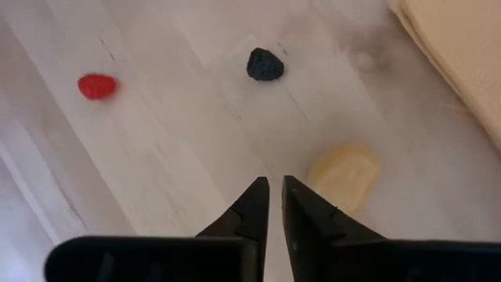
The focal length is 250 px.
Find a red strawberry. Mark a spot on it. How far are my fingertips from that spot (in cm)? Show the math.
Where the fingertips would meet: pixel (276, 187), depth ≈ 11.0 cm
Red strawberry: pixel (96, 84), depth ≈ 21.0 cm
Forward = object depth - fingertip depth = 21.0 - 11.0 = 10.0 cm
Right of the fingertips ≈ -14.1 cm
Down from the fingertips ≈ -6.8 cm
Total distance = √(forward² + right² + down²) = √(10.0² + (-14.1)² + (-6.8)²) = 18.6 cm
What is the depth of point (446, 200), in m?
0.17
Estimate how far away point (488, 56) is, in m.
0.14
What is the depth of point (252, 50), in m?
0.19
